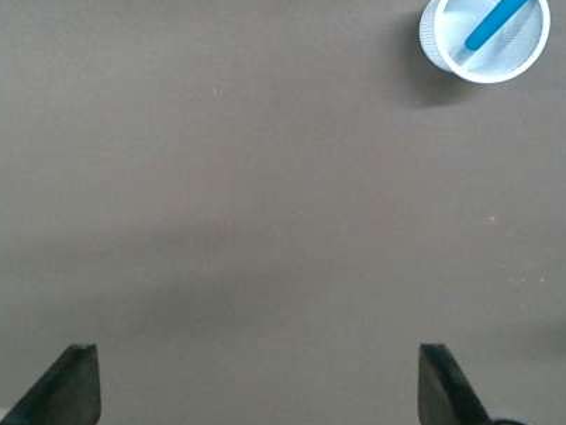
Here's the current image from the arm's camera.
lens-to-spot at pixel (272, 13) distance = 516 mm
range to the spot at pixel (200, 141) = 553 mm
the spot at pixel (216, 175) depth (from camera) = 561 mm
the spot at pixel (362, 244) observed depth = 572 mm
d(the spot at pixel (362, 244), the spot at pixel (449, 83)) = 184 mm
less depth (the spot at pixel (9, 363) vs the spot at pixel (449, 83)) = The spot at pixel (449, 83)
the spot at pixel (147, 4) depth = 520 mm
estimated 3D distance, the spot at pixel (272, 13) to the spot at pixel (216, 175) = 171 mm
